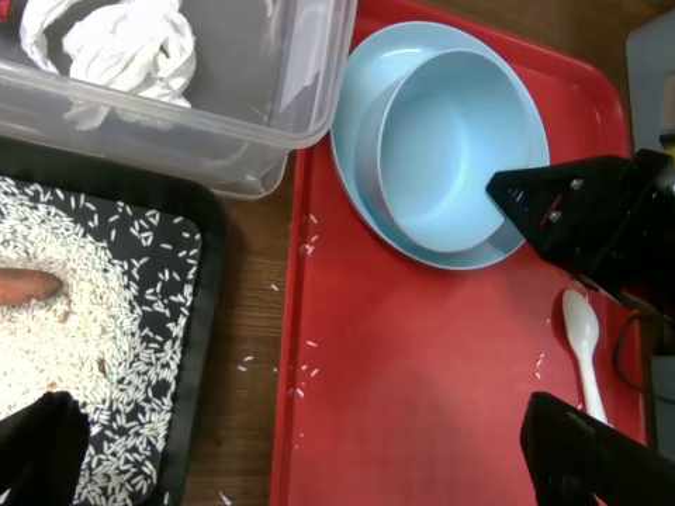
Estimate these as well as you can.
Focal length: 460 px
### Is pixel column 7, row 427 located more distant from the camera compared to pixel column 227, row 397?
no

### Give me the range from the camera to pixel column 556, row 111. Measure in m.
It's 0.409 meters away.

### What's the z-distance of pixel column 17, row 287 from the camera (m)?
Looks like 0.214 meters.

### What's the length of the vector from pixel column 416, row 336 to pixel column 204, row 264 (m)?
I'd say 0.153 meters.

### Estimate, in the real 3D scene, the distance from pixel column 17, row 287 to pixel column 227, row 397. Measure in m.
Looks like 0.127 meters.

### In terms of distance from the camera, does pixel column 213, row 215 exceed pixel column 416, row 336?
no

